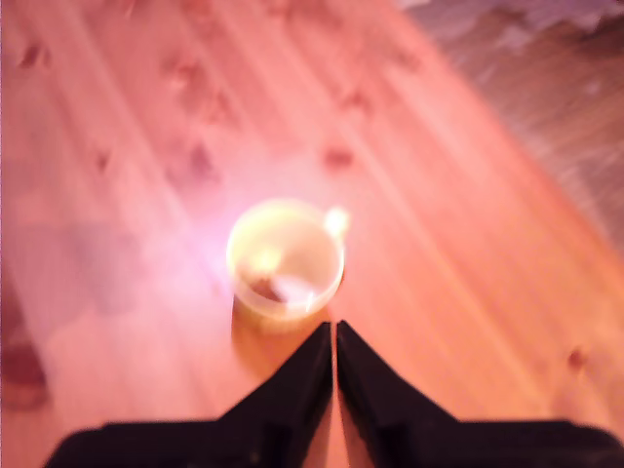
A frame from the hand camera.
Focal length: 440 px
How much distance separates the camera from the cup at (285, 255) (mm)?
Approximately 353 mm

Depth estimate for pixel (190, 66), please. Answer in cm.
Approximately 46.7 cm

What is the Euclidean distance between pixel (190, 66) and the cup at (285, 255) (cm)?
Approximately 25.1 cm

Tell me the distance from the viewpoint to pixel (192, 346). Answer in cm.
Approximately 34.2 cm

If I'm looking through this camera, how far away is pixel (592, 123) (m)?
Approximately 1.624 m

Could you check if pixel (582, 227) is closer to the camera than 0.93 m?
Yes

